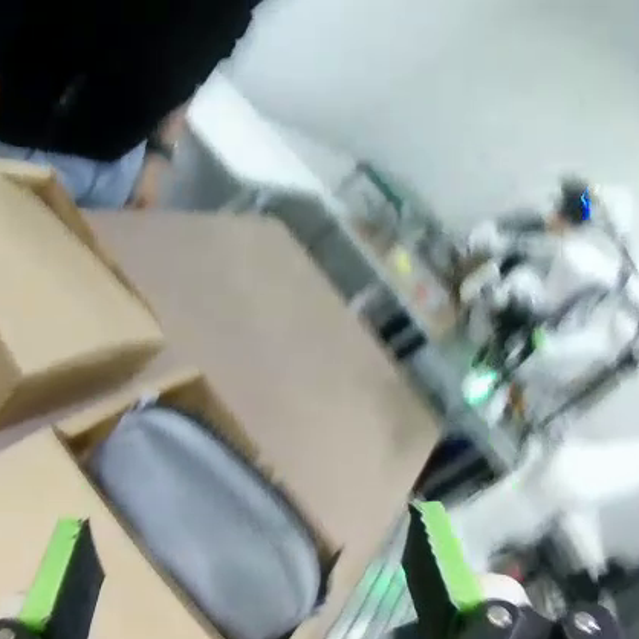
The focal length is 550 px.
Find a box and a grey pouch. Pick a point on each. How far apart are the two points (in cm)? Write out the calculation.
Box: pixel (34, 320), depth ≈ 40.1 cm
Grey pouch: pixel (214, 523), depth ≈ 39.6 cm
Offset across the image ≈ 20.4 cm
Depth offset = 40.1 - 39.6 = 0.5 cm
Distance = sqrt(offset across the image^2 + depth offset^2) = sqrt(20.4^2 + 0.5^2) = 20.4 cm
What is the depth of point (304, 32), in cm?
268.5
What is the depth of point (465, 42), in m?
2.781
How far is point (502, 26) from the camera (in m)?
2.632
